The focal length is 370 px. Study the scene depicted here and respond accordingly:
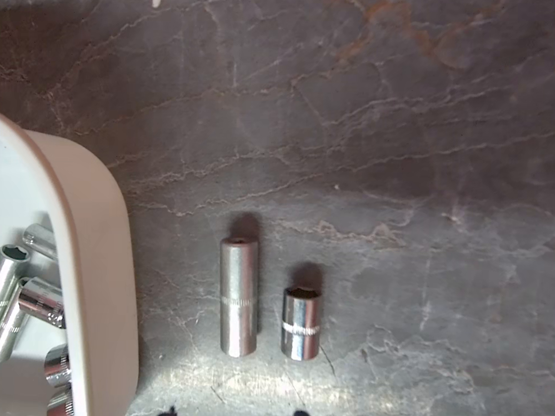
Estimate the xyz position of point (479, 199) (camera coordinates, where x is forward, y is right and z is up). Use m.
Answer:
(0.162, 0.078, 0.003)

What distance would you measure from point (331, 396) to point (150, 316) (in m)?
0.095

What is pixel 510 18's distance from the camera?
0.156 metres

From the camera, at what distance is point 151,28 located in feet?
0.552

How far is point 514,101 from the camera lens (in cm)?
15.8

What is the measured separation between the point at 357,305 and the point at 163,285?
0.304ft

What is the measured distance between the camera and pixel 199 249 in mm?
176

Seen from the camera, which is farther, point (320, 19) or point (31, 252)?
point (31, 252)

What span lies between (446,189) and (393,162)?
0.075 feet

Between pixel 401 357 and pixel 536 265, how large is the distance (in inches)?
2.46

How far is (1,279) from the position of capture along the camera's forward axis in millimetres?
175

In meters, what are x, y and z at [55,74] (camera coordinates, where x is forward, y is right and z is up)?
(0.175, -0.111, 0.062)

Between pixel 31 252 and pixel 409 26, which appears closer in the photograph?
pixel 409 26

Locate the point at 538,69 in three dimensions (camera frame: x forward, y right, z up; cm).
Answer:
(15.6, 9.5, 4.7)

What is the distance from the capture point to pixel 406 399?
17.3 centimetres

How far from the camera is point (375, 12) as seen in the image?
159 mm

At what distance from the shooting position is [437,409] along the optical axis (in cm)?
17.3

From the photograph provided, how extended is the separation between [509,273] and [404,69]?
8.7cm

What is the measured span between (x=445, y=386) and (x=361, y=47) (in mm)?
139

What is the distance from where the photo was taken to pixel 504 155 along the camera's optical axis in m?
0.160
